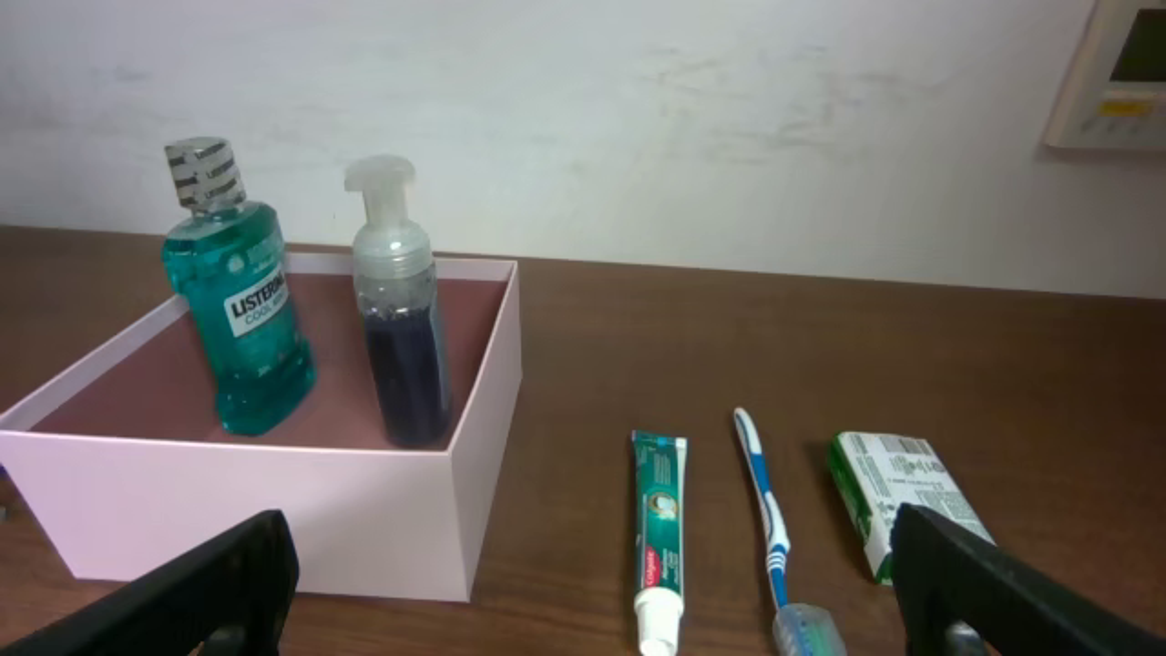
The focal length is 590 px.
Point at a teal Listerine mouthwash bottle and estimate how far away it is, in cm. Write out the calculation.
Location: (225, 245)
Edge pixels: (192, 139), (270, 426)
Size in the image = √((270 - 192)² + (426 - 139)²) = 297 px
Physical size ≈ 17.5 cm
Distance = focal length × physical size / size in the image = 590 × 17.5 / 297 = 34.8 cm
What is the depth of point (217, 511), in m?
0.25
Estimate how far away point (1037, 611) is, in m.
0.06
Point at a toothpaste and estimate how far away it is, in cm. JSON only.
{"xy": [662, 452], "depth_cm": 34.9}
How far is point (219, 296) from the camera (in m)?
0.32
